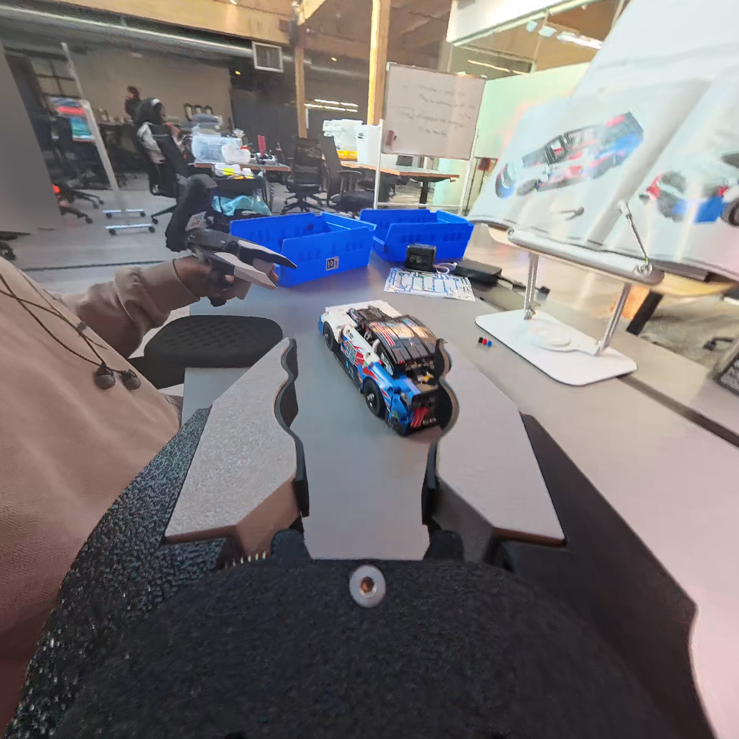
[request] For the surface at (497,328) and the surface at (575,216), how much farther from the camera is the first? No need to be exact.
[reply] 0.15 m
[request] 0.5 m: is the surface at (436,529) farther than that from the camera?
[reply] no
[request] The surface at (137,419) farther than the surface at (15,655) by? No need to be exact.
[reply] 0.13 m
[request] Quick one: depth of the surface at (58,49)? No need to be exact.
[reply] 4.71 m
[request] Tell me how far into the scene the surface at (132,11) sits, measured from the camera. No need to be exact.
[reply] 4.63 m
